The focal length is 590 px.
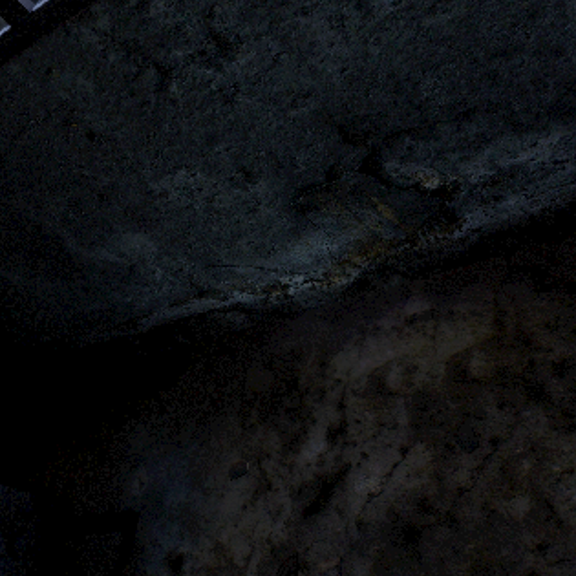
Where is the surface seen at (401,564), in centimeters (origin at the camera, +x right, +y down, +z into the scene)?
(64, 151, 322)

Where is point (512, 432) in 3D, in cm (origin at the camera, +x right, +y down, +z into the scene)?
(127, 80, 320)

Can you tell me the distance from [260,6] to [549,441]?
262 centimetres

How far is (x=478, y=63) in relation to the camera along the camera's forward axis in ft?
8.73

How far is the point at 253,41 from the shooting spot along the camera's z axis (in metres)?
2.72

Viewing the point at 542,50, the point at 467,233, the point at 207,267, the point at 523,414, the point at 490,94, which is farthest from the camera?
the point at 207,267

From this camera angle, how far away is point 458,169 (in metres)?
3.23

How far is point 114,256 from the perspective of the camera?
430 cm

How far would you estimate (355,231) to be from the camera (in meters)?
3.78

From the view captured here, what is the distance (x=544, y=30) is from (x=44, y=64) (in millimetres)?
2388

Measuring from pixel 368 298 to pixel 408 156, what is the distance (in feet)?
4.62

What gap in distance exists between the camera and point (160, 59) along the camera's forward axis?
9.41ft

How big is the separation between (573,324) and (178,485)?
3.03m

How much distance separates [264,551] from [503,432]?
169cm

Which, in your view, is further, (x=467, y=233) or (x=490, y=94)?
(x=467, y=233)

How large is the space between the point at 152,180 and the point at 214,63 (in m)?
0.97

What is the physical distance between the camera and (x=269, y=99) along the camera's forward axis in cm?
299

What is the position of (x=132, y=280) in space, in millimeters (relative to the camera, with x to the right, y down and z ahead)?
(-1141, -66, 4535)

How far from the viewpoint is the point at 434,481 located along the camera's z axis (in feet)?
10.9

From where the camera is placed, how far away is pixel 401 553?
3.25 metres

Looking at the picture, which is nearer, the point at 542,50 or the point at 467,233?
the point at 542,50

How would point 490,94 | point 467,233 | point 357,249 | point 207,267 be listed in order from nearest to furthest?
1. point 490,94
2. point 467,233
3. point 357,249
4. point 207,267

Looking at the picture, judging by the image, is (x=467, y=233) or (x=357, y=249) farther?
(x=357, y=249)
